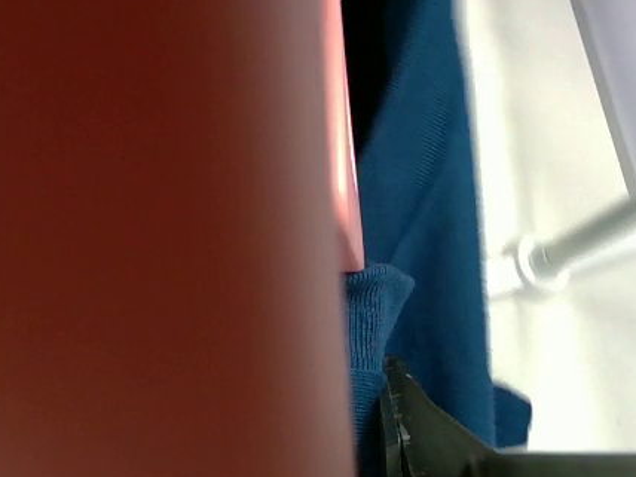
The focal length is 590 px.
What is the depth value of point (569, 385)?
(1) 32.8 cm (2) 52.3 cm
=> 2
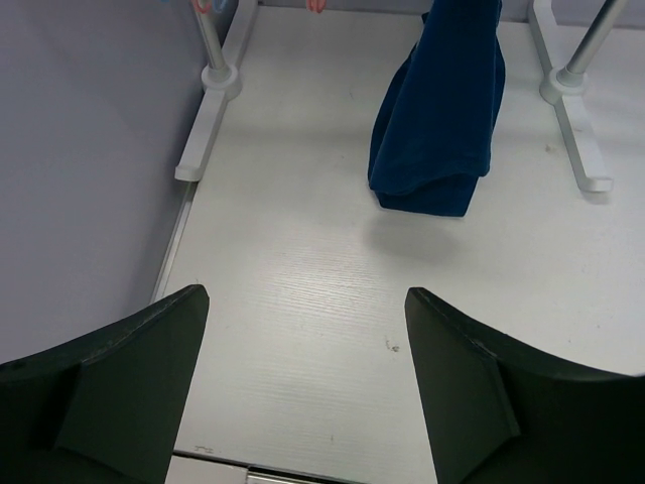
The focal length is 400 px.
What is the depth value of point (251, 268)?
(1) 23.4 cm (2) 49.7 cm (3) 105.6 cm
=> 2
